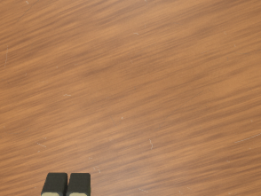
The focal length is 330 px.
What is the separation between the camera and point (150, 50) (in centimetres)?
23.8

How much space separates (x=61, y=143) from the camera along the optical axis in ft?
0.856

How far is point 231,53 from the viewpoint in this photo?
240 mm

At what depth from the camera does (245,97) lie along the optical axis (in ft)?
0.822

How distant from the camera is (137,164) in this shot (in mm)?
268

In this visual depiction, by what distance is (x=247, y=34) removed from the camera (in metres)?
0.235
